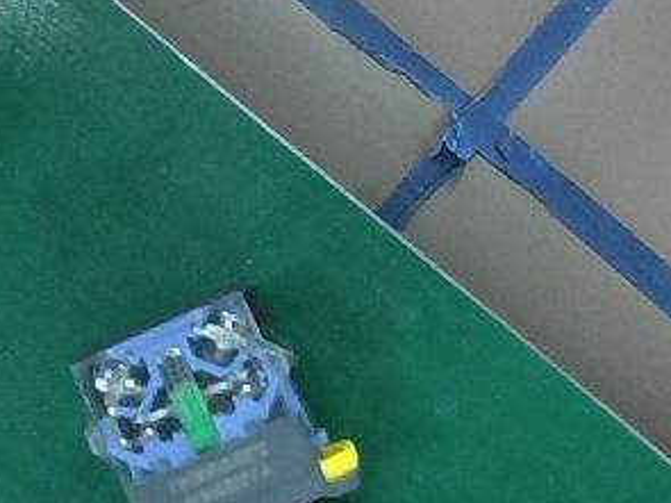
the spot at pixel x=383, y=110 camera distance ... 28.1 centimetres
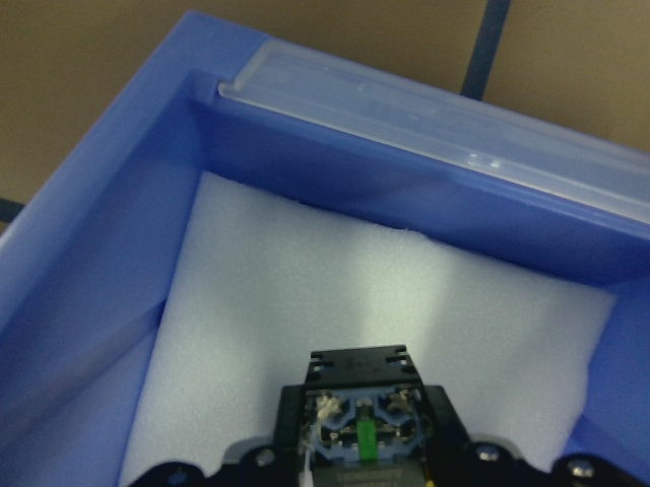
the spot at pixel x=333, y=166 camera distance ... 15.9 centimetres
